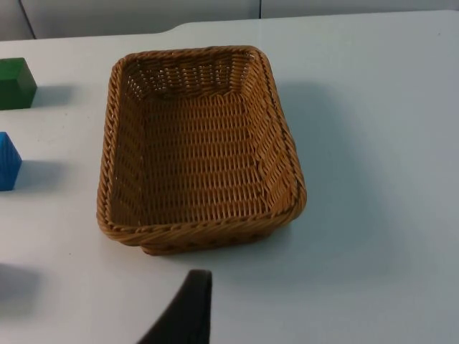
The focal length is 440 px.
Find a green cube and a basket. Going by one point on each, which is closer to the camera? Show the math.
Green cube: at (16, 82), depth ≈ 57.8 cm
Basket: at (118, 165), depth ≈ 45.1 cm
Comparison: 45.1 < 57.8
Answer: basket
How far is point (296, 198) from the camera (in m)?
0.41
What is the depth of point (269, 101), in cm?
50.2
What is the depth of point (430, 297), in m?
0.41
